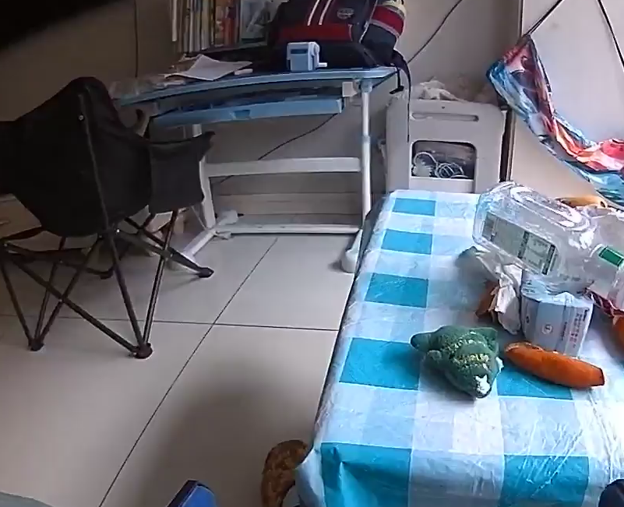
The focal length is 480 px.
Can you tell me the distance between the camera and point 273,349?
1.123 meters

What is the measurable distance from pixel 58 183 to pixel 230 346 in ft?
1.915

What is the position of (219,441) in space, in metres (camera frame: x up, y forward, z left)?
(-0.351, 0.865, 0.189)

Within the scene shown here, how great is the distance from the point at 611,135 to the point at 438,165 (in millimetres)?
565

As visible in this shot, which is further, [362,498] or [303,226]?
[303,226]

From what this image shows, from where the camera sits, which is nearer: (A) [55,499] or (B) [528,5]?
(A) [55,499]

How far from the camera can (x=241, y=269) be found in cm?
152.8

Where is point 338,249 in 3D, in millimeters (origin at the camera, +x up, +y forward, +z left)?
(13, 1576, -86)

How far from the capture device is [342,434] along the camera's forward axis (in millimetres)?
281

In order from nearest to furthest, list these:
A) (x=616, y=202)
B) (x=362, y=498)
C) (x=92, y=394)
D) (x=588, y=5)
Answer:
1. (x=362, y=498)
2. (x=92, y=394)
3. (x=588, y=5)
4. (x=616, y=202)

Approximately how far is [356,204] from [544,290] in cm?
142.4

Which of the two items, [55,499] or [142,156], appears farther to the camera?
[142,156]

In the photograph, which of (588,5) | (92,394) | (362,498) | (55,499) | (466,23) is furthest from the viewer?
(466,23)

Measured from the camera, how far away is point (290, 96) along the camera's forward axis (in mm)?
1293

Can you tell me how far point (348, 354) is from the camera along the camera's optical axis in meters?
0.359

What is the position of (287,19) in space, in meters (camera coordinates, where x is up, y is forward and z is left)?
(0.649, 1.222, 0.092)

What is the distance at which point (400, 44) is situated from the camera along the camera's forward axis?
155.4 centimetres

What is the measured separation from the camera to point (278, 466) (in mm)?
702

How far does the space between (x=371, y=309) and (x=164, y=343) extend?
906mm

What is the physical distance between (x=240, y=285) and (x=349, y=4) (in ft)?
2.816

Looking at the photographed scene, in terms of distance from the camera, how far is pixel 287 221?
1.790m

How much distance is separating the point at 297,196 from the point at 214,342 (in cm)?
81.8

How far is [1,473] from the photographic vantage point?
2.693ft
